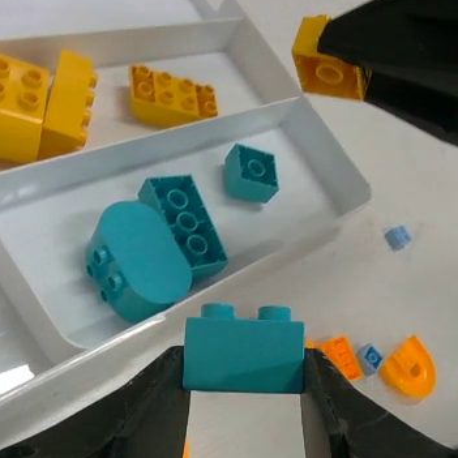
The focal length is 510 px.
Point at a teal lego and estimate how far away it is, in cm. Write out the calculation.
Location: (137, 266)
Opposite edges: (105, 210), (161, 310)
Span in the image = √((161 - 105)² + (310 - 210)²) = 115 px
Actual span ≈ 6.1 cm
Distance = focal length × actual span / span in the image = 510 × 6.1 / 115 = 27.1 cm
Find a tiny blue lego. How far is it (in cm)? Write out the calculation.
Location: (234, 354)
Opposite edges: (185, 347), (302, 350)
Span in the image = √((302 - 185)² + (350 - 347)²) = 117 px
Actual span ≈ 3.1 cm
Distance = focal length × actual span / span in the image = 510 × 3.1 / 117 = 13.5 cm
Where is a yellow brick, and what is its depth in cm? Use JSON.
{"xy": [11, 103], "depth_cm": 25.9}
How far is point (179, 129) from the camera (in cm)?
32.5
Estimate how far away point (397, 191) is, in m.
0.476
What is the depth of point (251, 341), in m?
0.137
